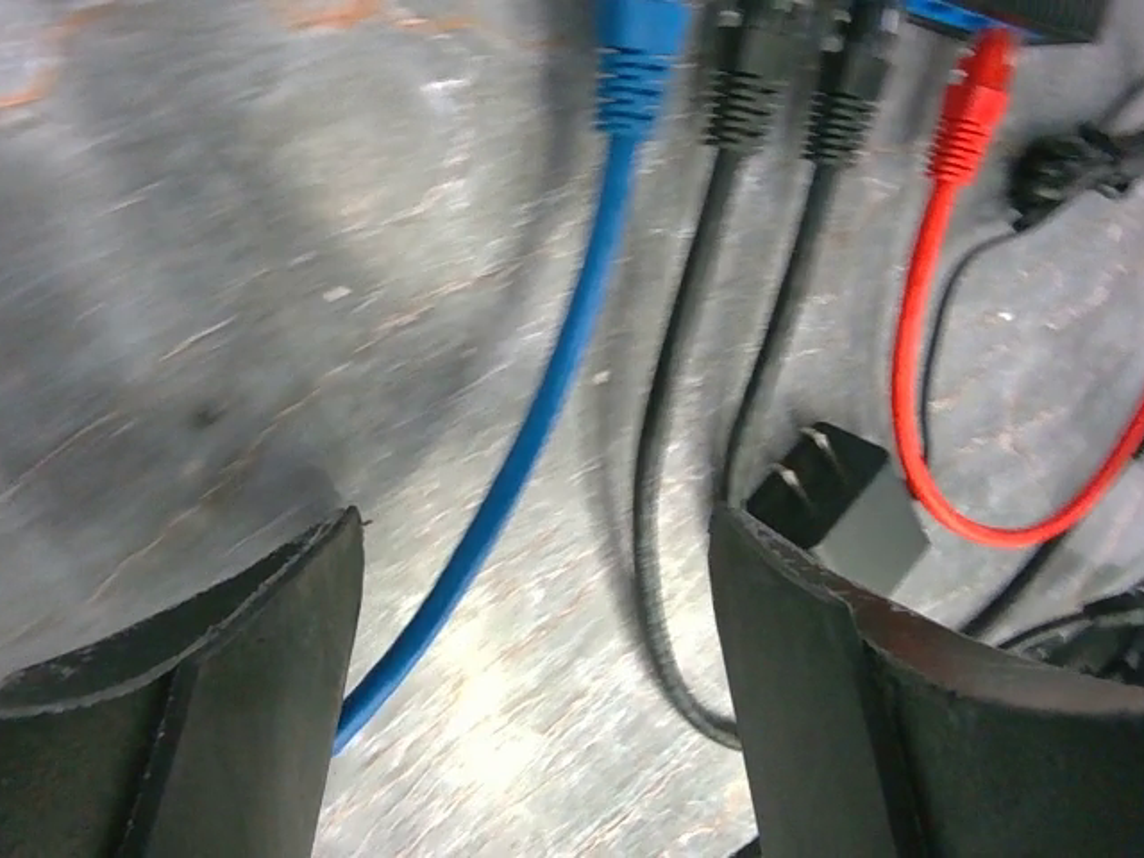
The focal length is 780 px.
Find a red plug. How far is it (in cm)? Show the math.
Position in the image: (973, 108)
Opposite edges: (944, 98), (1003, 113)
Apparent size = sqrt((1003 - 944)**2 + (113 - 98)**2) = 61 px
Physical size ~ 1.5 cm
Distance = focal length * physical size / apparent size = 780 * 1.5 / 61 = 19.2 cm
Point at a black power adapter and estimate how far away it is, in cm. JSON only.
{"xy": [832, 499], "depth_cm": 20.3}
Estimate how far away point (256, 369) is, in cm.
13.3
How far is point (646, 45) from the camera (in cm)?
12.8
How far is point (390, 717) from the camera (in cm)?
17.9
